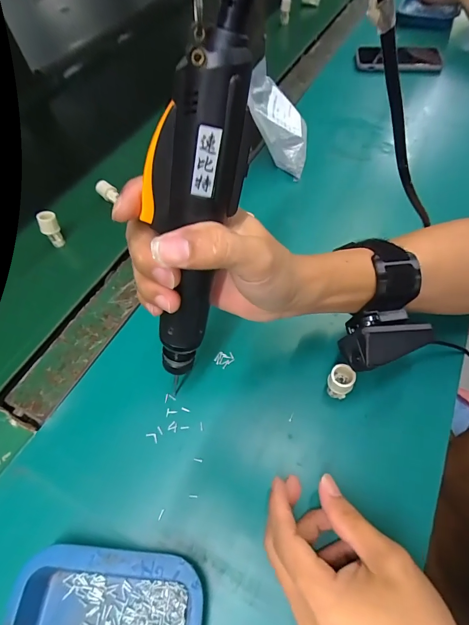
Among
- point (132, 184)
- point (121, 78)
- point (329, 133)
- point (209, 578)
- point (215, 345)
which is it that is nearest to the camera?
point (132, 184)

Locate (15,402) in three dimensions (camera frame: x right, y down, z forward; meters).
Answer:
(-0.195, 0.080, 0.301)

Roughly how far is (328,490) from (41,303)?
398mm

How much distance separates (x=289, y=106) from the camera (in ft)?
1.468

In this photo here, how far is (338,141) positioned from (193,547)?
1.689 feet

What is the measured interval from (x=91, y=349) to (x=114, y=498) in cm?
13.4

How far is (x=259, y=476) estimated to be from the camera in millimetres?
273

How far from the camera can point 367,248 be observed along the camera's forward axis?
245mm

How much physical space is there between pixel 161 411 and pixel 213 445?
5.4 centimetres

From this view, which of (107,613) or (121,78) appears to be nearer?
(107,613)

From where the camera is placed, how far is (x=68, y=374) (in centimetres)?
31.3

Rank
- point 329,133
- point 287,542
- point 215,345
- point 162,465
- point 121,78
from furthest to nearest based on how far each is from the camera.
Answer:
1. point 121,78
2. point 329,133
3. point 215,345
4. point 162,465
5. point 287,542

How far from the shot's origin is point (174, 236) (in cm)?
16.5

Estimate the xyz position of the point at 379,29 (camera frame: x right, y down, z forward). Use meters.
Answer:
(0.062, -0.121, 0.145)

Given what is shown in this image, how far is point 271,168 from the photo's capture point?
0.473 metres

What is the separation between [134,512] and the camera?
0.256 m

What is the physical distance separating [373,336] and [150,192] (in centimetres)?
17.6

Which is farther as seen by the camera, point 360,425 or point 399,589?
point 360,425

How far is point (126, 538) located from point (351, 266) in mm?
255

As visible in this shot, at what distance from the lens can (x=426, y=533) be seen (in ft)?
0.815

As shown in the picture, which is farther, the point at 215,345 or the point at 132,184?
the point at 215,345

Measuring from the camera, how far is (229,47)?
0.129 metres

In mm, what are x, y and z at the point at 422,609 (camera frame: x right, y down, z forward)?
(99, 156, 178)
